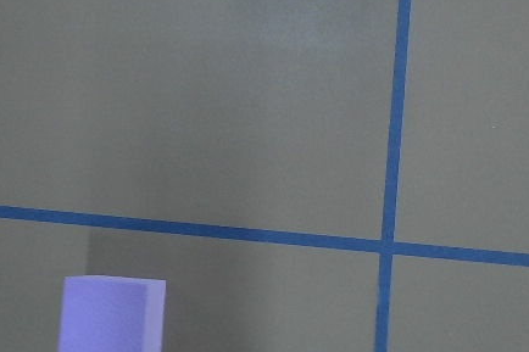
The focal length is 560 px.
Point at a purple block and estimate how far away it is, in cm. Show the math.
Location: (109, 324)
Edges: (59, 319), (163, 327)
Span in pixels = sqrt((163 - 59)^2 + (327 - 319)^2) = 104 px
Real span ≈ 7.8 cm
Depth = focal length * real span / span in pixels = 560 * 7.8 / 104 = 42.0 cm
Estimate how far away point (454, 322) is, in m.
0.45
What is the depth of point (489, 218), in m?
0.45
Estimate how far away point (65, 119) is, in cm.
48.1
